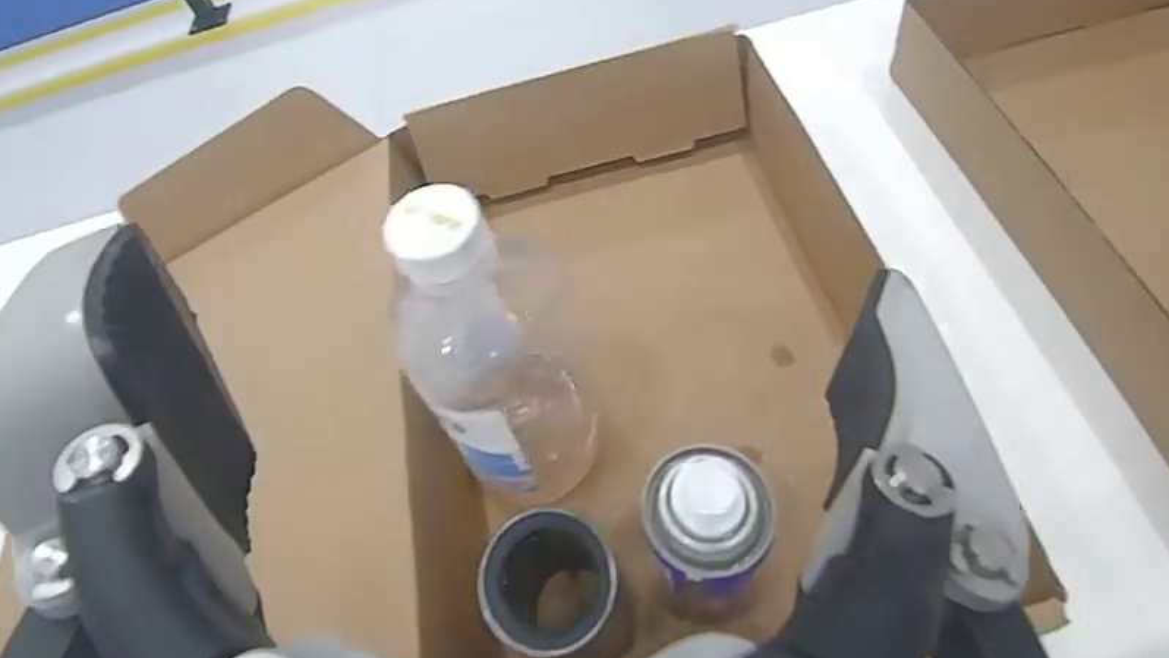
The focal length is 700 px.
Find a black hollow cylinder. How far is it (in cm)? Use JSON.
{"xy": [547, 588], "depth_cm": 30.1}
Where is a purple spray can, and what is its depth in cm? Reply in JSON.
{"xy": [709, 534], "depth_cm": 21.7}
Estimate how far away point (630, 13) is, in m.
1.862
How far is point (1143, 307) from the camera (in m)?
0.268
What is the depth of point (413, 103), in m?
1.832
